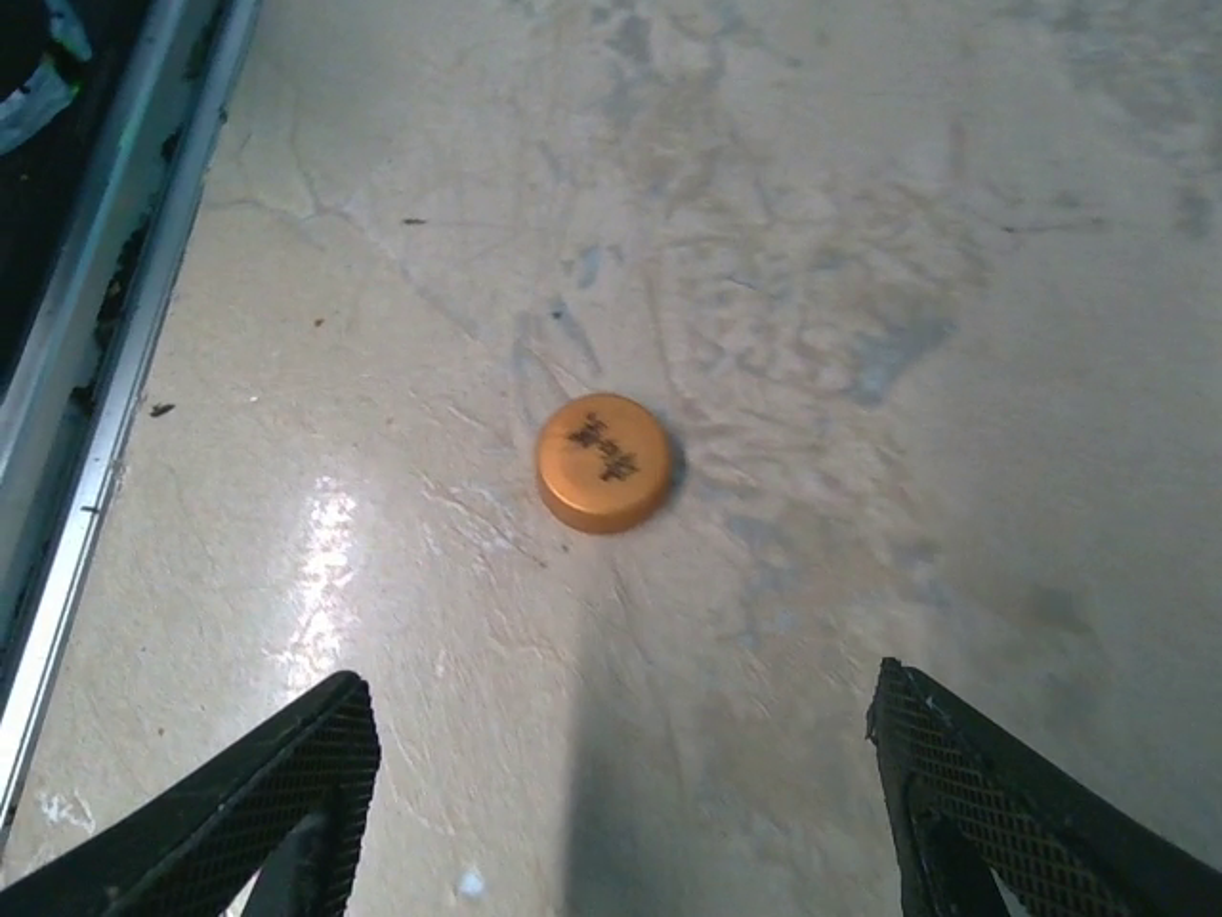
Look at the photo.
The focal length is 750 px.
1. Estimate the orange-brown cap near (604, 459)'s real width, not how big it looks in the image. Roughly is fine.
3cm
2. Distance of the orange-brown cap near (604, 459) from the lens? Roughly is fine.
16cm
